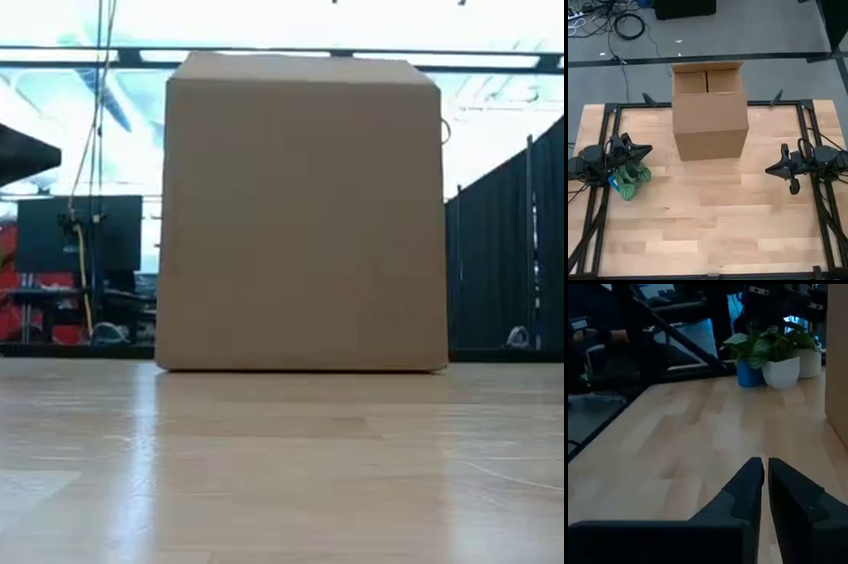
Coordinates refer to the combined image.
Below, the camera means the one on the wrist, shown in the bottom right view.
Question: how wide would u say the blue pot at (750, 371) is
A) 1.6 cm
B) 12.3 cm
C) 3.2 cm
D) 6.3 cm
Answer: D

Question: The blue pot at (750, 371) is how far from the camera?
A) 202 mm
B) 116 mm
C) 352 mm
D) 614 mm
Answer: D

